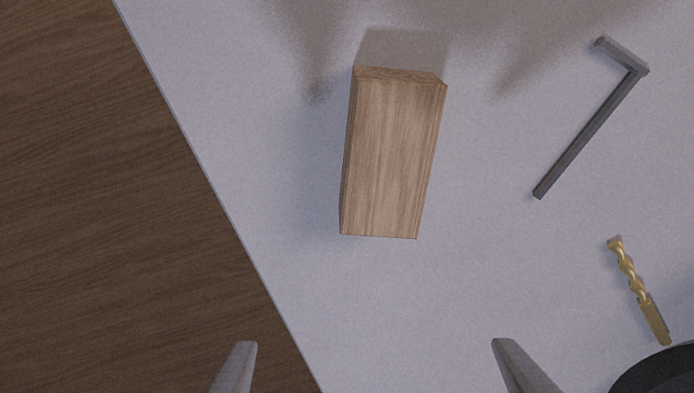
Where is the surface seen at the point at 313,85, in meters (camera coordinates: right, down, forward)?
(-0.014, -0.046, 0.179)

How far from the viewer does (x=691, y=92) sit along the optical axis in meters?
0.186

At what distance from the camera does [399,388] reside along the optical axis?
0.857 ft

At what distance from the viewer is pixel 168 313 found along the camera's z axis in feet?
4.215

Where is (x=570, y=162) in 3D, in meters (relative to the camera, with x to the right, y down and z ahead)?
(0.101, -0.015, 0.193)

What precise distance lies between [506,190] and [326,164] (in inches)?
3.39

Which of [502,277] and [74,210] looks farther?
[74,210]

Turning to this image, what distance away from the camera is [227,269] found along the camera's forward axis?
4.007 ft

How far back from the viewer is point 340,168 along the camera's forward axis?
0.642 ft

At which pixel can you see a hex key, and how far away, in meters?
[603, 113], 0.184 meters

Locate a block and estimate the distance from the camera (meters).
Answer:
(389,150), 0.162 meters

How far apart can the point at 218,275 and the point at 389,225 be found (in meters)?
1.141

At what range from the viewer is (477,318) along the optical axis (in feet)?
0.782

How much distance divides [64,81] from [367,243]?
41.08 inches

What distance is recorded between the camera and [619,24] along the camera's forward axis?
0.172m

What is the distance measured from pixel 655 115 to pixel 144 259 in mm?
1244

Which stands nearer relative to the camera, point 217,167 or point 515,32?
point 515,32

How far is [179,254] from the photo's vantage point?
1192 mm

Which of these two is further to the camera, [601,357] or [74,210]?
[74,210]
